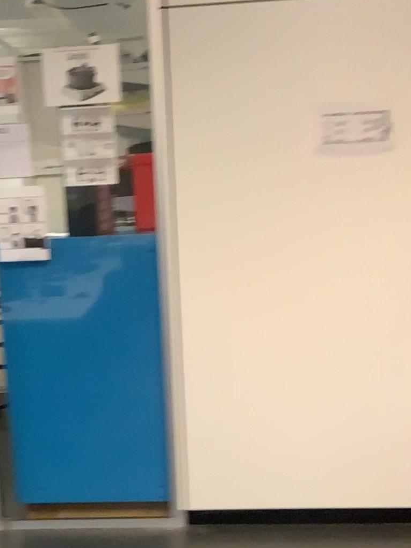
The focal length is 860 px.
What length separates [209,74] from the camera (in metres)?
3.39

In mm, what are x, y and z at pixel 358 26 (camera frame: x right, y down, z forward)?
(565, -914, 3368)

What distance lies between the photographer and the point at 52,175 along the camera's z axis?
345 cm

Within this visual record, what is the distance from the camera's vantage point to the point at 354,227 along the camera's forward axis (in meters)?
3.46

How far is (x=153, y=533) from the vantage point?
3.53 meters

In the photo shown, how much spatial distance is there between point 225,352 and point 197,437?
38cm

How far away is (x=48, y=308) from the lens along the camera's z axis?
3.54 meters

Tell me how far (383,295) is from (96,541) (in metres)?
1.53

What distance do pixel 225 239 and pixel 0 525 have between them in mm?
1572

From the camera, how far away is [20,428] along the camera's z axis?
3.59m

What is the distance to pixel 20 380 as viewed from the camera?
11.7 ft

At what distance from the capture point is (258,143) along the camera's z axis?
3.42m

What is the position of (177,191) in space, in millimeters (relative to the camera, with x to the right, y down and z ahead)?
(-112, -323, 3445)

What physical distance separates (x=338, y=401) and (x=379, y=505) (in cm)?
50

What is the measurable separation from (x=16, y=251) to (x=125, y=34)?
3.45 feet

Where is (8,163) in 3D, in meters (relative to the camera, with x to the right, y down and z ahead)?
(-0.79, -0.44, 3.45)

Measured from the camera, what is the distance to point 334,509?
11.9 feet
